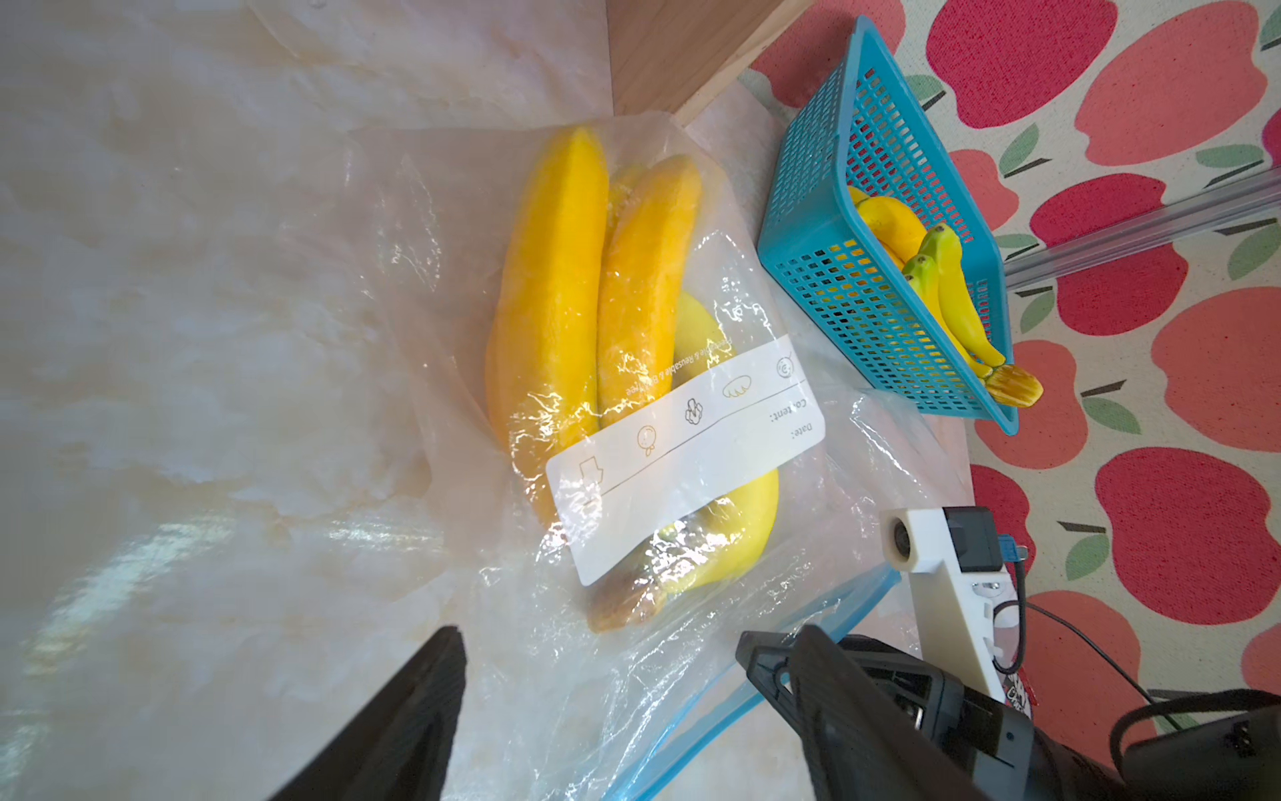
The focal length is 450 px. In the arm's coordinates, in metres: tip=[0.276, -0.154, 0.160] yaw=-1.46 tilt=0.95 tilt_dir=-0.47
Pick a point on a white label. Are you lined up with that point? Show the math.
White label: pixel (694, 449)
Where the gripper would land if lowered straight down: (439, 585)
Gap right in the picture: about 0.066 m
Gap up in the picture: about 0.052 m
Picture right, in the arm's axes = (cos(yaw), sin(yaw)) = (cos(-1.46), sin(-1.46)) = (0.111, -0.994)
Picture up, in the arm's axes = (-sin(yaw), cos(yaw)) = (0.994, 0.111)
Move = gap right * picture right + gap up * picture up = 0.066 * (0.111, -0.994) + 0.052 * (0.994, 0.111) = (0.059, -0.060) m
Target = tip + move = (0.276, -0.154) + (0.059, -0.060) = (0.335, -0.214) m
Length of the move = sqrt(0.059^2 + (-0.060)^2) = 0.084 m
Lined up (within 0.02 m)? 0.084 >= 0.02, so no
